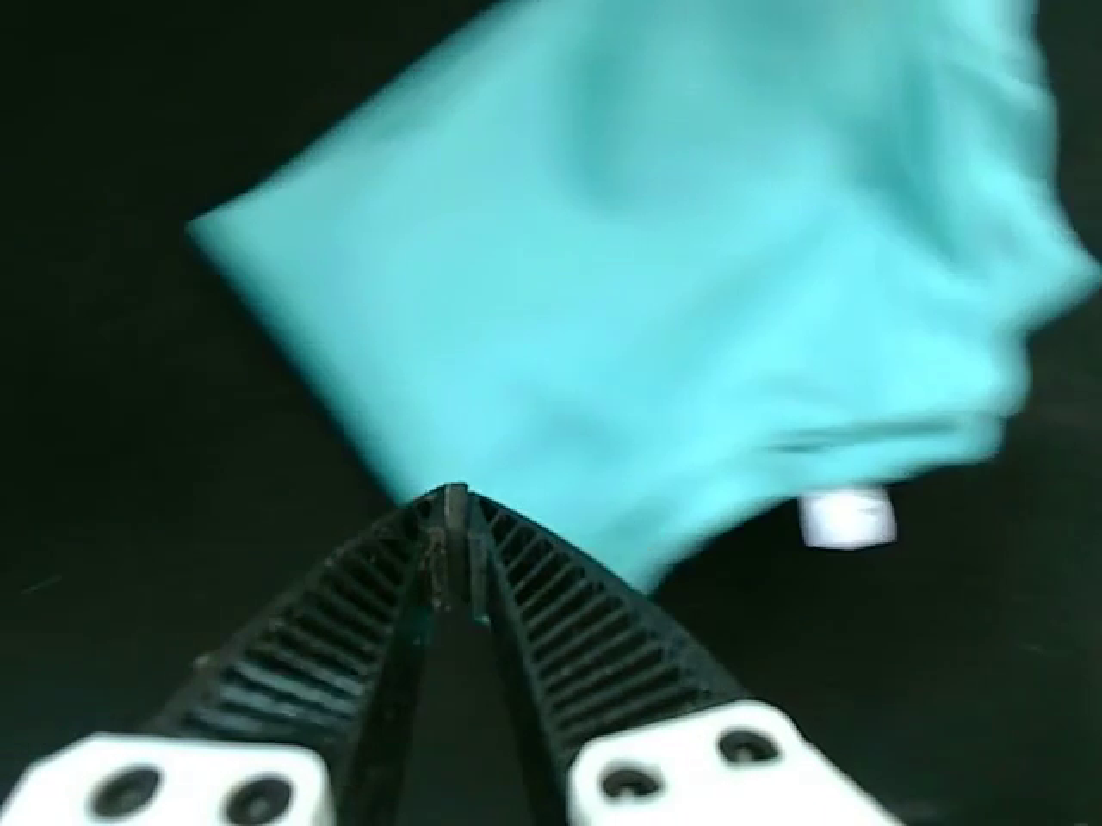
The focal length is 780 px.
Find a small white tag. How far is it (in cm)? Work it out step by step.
Pixel: (848, 517)
Opposite edges: (801, 527), (893, 510)
Apparent span = √((893 - 801)² + (527 - 510)²) = 94 px
Actual span ≈ 2.4 cm
Depth = focal length · actual span / apparent span = 780 · 2.4 / 94 = 19.9 cm
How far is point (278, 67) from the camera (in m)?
0.20
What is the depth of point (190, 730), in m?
0.08
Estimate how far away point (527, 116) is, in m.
0.20
